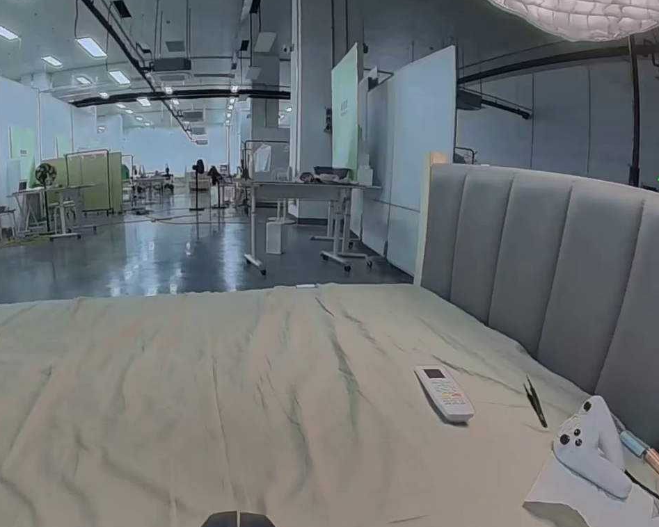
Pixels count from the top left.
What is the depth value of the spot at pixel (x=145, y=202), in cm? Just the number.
616.7
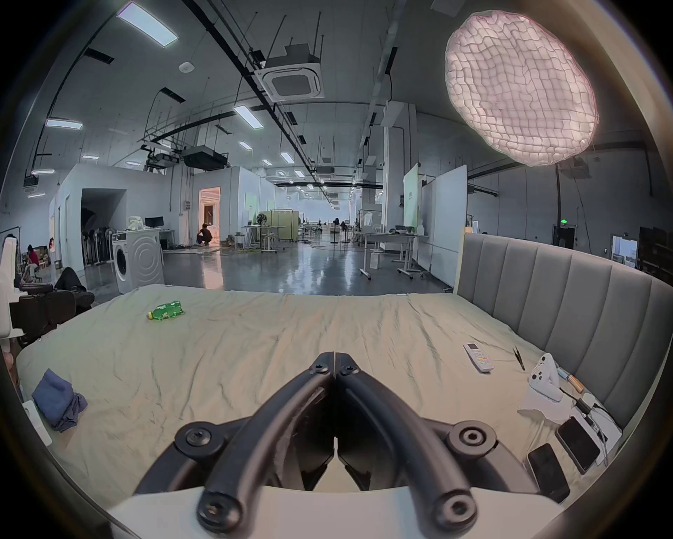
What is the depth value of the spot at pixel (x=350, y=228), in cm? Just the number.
683.4
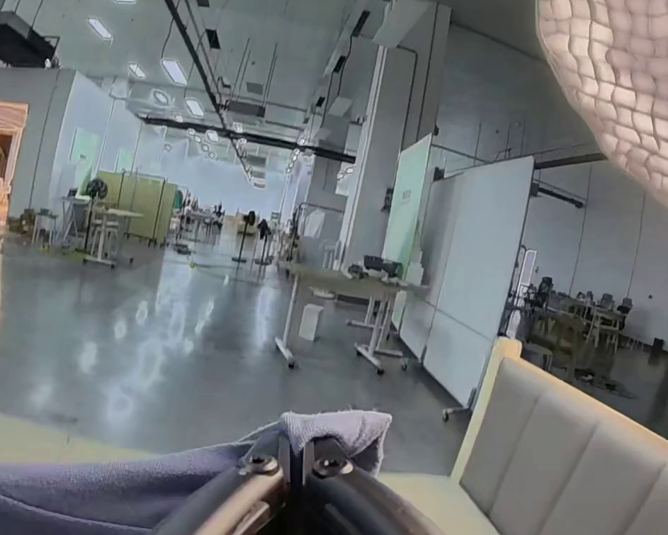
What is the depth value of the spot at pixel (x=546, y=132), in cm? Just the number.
739.7
